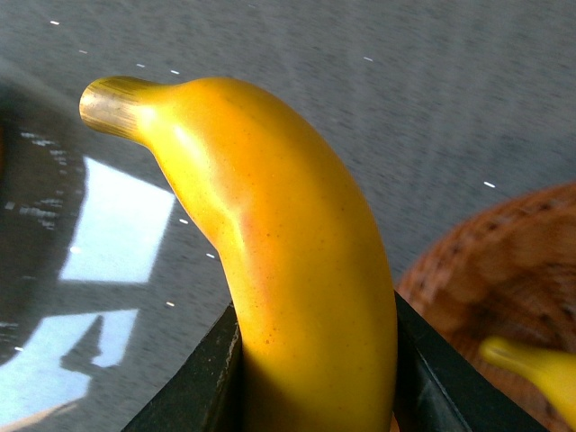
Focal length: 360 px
Not the pixel distance, the real one: how far is pixel (47,343) from pixel (485,121)?
=> about 39.4 cm
Not the pixel distance, the real one: how far is pixel (281,170) from pixel (362,266)?
=> about 2.5 cm
Not the pixel distance, the real one: how far is pixel (210,268) from pixel (409,211)?
=> about 15.7 cm
Pixel (485,121): more than 53 cm from the lens or not? Answer yes or no.
=> no
How far back from the lens is pixel (281,170)?
=> about 7.4 cm
